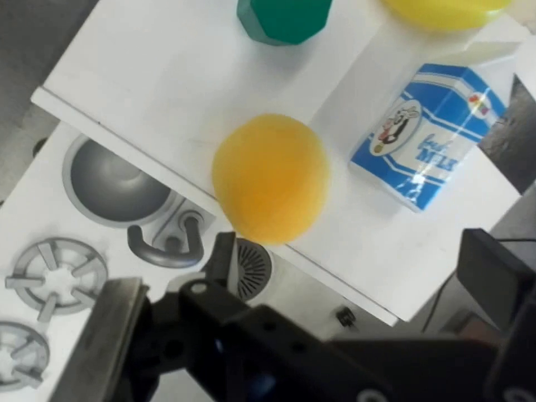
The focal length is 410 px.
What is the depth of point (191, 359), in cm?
10.3
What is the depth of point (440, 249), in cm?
30.1
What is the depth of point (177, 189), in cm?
23.9
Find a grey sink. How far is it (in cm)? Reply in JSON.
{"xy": [106, 170], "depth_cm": 63.0}
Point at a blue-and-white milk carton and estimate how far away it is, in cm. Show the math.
Pixel: (429, 136)
Opposite edges: (383, 186), (501, 42)
Size in pixels = √((501 - 383)² + (186 - 42)²) = 186 px
True size ≈ 10.9 cm
Depth = focal length × true size / size in pixels = 410 × 10.9 / 186 = 24.0 cm
